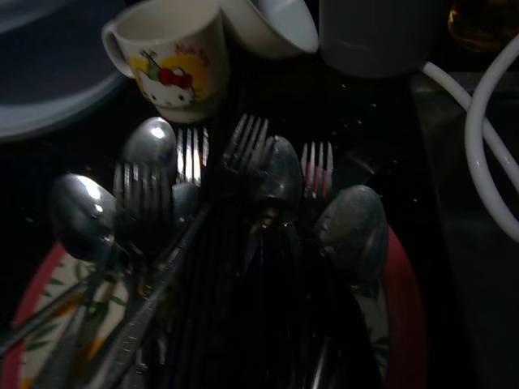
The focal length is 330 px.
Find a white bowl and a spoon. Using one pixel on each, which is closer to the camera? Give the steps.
White bowl: pixel (263, 30), depth ≈ 27.0 cm
Spoon: pixel (350, 228), depth ≈ 18.1 cm
Compare the depths: 18.1 < 27.0
Closer to the camera: spoon
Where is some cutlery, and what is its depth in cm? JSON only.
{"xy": [238, 162], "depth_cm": 21.5}
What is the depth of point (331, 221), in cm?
18.9
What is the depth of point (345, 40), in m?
0.290
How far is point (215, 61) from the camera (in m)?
0.260
